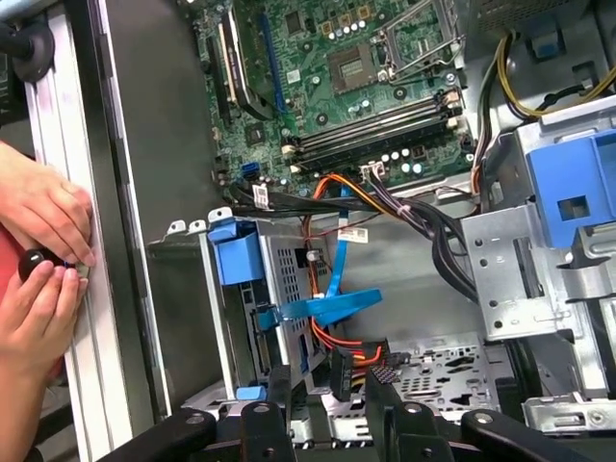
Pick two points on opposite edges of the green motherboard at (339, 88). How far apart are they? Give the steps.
Real span ≈ 25.1 cm
Endpoints: (208, 102), (456, 76)
Span in the image = sqrt((456 - 208)^2 + (102 - 76)^2) = 249 px
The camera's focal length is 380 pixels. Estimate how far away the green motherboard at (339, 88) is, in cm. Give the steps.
Depth = focal length * real span / span in the image = 380 * 25.1 / 249 = 38.3 cm
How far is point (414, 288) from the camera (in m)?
0.36
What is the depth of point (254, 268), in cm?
23.8
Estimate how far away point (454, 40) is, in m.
0.30
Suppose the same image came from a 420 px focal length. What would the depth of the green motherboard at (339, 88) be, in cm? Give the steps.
Depth = focal length * real span / span in the image = 420 * 25.1 / 249 = 42.3 cm
